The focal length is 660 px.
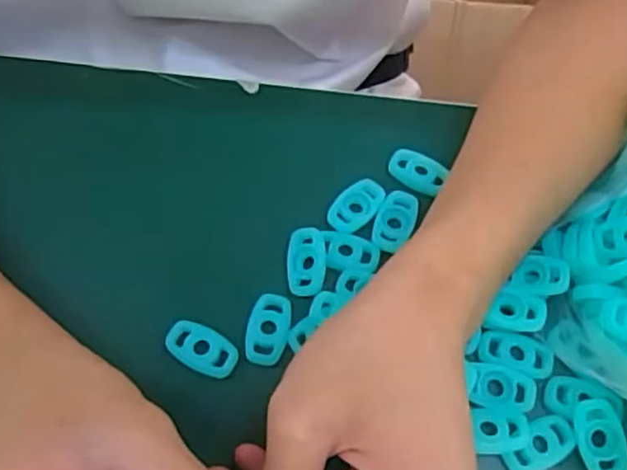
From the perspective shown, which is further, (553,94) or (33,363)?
(553,94)

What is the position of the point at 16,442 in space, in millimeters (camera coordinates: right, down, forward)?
(-90, 63, 195)

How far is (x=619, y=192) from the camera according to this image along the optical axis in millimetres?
301

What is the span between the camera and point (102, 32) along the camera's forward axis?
0.405 metres

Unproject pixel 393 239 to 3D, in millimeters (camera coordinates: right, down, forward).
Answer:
(38, 2, 315)

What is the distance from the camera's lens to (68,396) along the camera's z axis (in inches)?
8.39

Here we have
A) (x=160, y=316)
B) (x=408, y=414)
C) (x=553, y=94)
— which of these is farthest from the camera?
(x=160, y=316)

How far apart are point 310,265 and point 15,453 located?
0.504 ft

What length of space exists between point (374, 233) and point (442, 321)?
0.304 feet

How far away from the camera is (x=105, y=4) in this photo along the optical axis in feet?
1.278

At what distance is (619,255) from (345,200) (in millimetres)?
125

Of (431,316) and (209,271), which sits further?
(209,271)

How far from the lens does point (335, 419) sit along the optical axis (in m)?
0.212

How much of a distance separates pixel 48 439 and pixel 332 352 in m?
0.093

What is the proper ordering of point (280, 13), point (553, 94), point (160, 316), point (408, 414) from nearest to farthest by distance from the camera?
1. point (408, 414)
2. point (553, 94)
3. point (160, 316)
4. point (280, 13)

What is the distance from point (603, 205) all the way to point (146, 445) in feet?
0.735

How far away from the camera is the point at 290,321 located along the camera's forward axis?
29.3 cm

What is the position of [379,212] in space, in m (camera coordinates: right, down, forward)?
(0.032, -0.011, 0.320)

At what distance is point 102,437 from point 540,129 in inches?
8.26

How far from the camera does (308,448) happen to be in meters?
0.216

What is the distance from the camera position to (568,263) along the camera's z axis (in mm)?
298

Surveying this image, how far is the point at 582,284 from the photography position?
0.962 ft

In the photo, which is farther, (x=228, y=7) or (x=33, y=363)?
(x=228, y=7)
